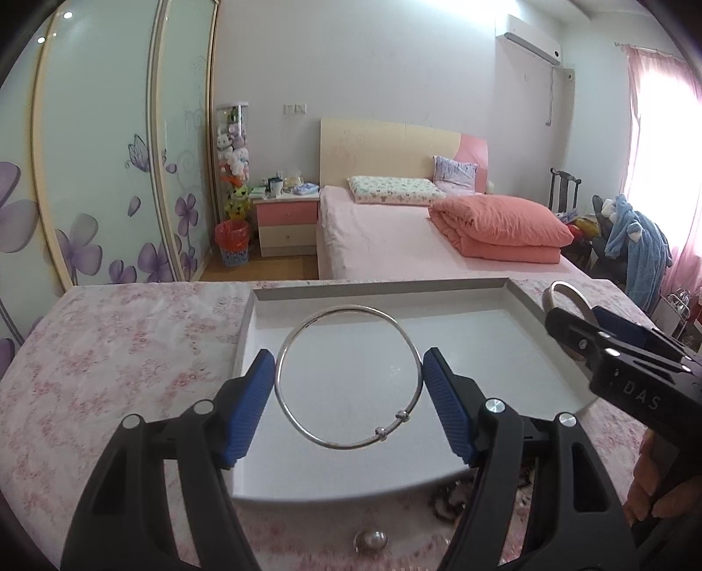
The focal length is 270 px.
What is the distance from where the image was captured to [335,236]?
1.265 m

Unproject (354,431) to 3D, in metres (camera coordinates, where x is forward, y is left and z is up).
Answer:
(0.178, -0.003, -0.107)

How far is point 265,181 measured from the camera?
6.452 ft

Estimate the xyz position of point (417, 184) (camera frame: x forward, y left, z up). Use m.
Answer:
(1.855, -0.494, 0.753)

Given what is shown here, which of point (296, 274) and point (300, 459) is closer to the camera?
point (300, 459)

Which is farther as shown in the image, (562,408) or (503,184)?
(503,184)

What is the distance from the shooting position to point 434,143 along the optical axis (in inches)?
75.70

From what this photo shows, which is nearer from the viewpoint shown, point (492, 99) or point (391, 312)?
point (391, 312)

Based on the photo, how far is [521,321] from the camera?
11.37 inches

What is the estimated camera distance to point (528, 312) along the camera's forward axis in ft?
0.925

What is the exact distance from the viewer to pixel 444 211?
4.486 feet

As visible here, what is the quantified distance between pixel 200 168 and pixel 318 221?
0.988 meters

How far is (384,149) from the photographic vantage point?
6.281 ft

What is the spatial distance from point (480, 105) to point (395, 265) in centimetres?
199.0

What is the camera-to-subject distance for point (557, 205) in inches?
76.81

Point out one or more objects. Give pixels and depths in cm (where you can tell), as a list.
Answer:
- pink floral cloth (109, 351)
- cuff (566, 289)
- thin silver bangle (306, 325)
- bed (395, 237): 127.4 cm
- white tray (515, 294): 30.6 cm

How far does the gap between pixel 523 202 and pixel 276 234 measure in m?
1.624

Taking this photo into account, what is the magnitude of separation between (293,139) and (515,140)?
6.911 feet
